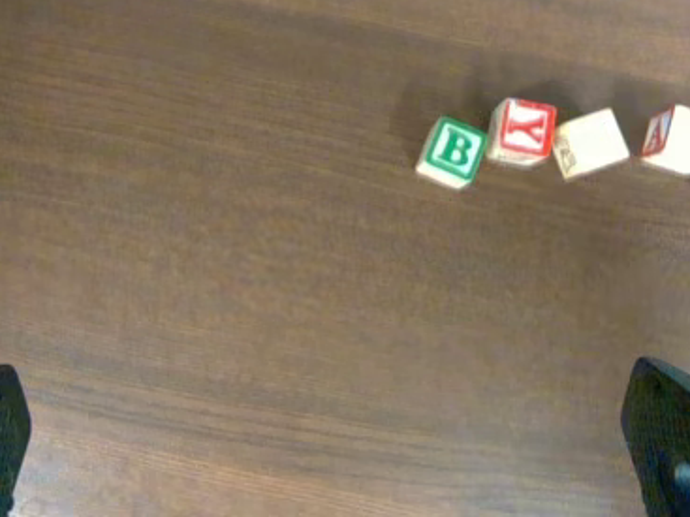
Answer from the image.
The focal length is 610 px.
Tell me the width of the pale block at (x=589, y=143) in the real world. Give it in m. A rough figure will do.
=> 0.04 meters
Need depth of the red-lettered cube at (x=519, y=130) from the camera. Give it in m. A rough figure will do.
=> 0.35 meters
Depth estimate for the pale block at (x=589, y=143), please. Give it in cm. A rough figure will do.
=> 35 centimeters
